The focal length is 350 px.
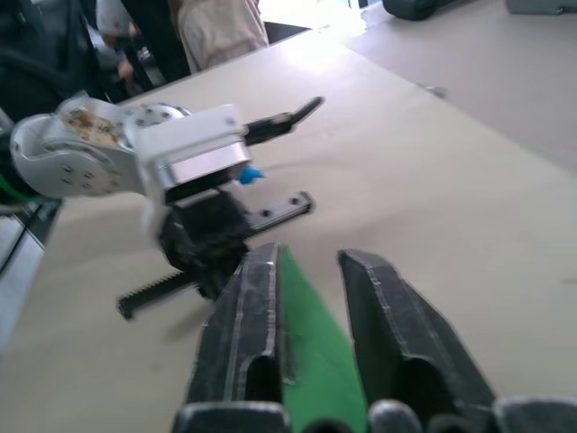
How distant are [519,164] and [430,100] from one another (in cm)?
13.2

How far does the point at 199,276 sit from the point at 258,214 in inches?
1.87

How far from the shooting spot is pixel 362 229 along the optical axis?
242 mm

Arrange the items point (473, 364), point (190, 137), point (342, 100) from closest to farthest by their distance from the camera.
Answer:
point (473, 364), point (190, 137), point (342, 100)

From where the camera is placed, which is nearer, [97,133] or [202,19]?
[97,133]

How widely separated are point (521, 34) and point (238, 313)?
20.03 inches

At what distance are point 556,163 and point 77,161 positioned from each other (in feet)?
1.088

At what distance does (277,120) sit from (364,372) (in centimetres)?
20.7

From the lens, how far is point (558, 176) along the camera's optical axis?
9.30 inches

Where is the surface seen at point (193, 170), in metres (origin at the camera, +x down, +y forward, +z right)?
(-0.021, 0.173, -0.047)

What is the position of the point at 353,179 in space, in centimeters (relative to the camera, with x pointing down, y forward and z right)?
(-2.8, 29.0, 5.3)

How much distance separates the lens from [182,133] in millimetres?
173

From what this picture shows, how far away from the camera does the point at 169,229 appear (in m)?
0.197

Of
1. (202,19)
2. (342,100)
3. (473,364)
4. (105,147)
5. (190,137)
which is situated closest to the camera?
(473,364)

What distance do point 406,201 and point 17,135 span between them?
27.5cm

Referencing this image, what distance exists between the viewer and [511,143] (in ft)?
0.900

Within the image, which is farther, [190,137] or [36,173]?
[36,173]

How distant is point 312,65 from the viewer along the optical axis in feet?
1.754

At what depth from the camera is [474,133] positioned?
297 millimetres

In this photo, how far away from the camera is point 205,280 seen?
0.194 meters

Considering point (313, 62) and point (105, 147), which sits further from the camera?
point (313, 62)

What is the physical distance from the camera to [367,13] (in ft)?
2.258

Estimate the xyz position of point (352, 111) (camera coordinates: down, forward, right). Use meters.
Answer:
(-0.111, 0.385, 0.068)
